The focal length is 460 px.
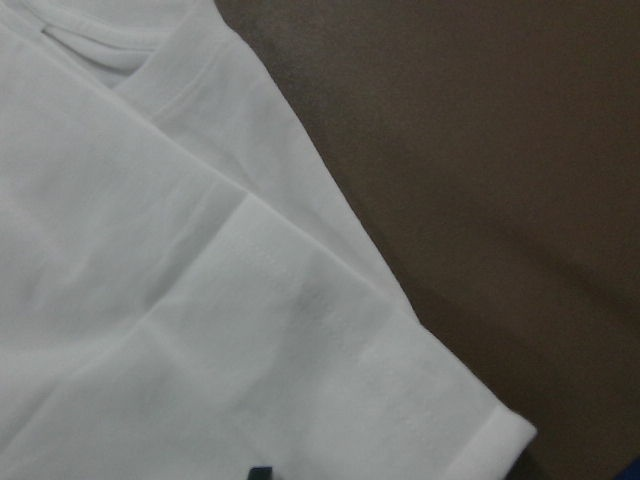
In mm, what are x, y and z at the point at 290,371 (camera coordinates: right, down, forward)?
(-11, 47, 164)

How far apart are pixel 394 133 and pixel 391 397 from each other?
9.3cm

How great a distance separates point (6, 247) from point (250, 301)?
0.11m

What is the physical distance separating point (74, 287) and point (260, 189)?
0.281 feet

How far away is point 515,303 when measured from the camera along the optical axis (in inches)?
6.04

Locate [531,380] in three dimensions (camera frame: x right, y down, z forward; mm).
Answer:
(68, 46, 149)

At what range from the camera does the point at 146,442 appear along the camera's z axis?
0.552 ft

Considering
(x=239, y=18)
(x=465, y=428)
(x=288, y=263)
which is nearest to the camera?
(x=465, y=428)

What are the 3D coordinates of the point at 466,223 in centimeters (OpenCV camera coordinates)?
(5.0, -0.5, 16.1)

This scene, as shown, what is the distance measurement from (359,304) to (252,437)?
0.06 m

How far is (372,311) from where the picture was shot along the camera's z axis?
0.16 m

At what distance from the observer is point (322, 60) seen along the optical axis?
0.18 metres

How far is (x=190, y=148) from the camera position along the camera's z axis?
0.19 metres

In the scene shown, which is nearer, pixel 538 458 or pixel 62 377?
pixel 538 458

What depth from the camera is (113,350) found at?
7.03 inches

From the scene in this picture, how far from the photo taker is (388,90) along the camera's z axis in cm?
17.4

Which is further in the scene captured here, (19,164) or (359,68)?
(19,164)

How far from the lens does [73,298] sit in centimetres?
18.5

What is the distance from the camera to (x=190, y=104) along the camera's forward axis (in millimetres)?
189

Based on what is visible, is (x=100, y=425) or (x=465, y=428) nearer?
(x=465, y=428)

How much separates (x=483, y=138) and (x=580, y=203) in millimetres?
39

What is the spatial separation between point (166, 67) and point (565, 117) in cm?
15.6

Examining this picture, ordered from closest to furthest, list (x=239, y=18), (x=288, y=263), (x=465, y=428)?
(x=465, y=428) → (x=288, y=263) → (x=239, y=18)
